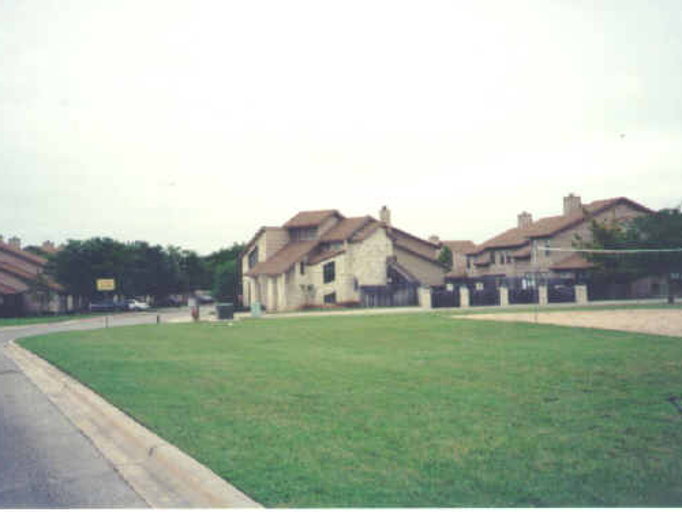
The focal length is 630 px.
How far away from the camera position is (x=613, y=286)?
51237mm

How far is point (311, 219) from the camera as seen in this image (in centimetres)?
6087

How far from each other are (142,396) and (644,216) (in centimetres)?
4244

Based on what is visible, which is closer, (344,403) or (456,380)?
(344,403)

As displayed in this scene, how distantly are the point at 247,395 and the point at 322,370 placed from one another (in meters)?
3.01

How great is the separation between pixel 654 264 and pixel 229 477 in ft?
140

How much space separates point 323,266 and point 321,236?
181 inches

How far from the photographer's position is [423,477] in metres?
5.90

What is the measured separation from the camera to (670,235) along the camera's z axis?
139 feet

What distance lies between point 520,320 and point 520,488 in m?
23.4

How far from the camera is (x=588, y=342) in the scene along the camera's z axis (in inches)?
688

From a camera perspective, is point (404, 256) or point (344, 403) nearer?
point (344, 403)

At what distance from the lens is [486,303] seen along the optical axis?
49548 millimetres

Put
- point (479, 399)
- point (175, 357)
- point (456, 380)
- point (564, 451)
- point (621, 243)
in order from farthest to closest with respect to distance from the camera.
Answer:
1. point (621, 243)
2. point (175, 357)
3. point (456, 380)
4. point (479, 399)
5. point (564, 451)

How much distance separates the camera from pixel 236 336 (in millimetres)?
25049

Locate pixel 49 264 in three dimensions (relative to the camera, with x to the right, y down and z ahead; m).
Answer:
(-31.82, 0.90, 67.04)

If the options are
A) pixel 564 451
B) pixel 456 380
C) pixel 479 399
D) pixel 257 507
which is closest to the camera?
pixel 257 507

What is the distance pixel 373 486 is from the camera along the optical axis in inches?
224

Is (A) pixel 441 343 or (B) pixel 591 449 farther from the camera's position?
(A) pixel 441 343

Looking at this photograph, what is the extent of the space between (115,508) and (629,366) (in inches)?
396

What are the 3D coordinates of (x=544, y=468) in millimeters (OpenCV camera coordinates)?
(1945, 2034, 6059)

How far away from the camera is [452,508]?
17.2ft

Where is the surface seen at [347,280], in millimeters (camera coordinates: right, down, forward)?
(531, 2190, 55633)
